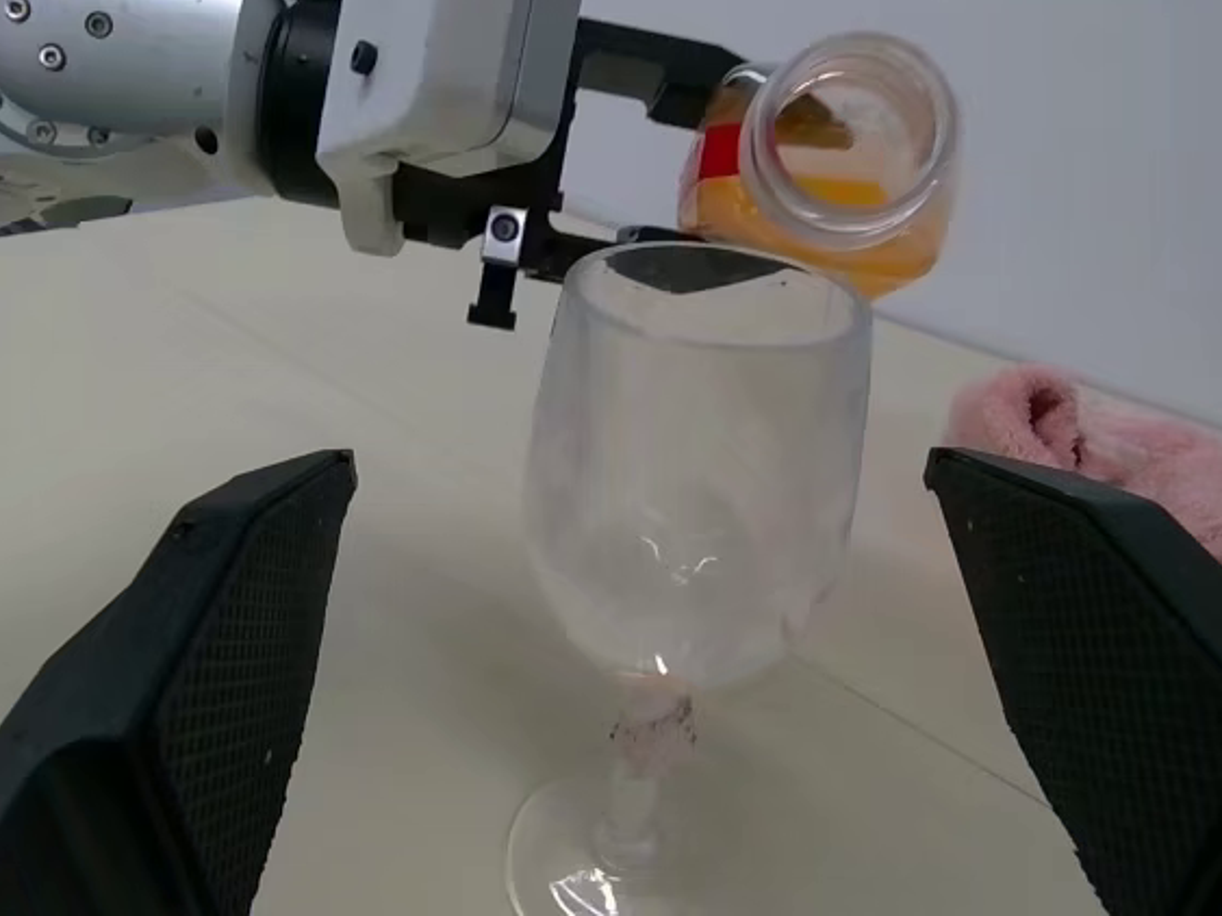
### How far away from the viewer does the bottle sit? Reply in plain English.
The camera is 18.1 cm from the bottle.

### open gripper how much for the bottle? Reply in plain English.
I'd estimate 5.5 cm.

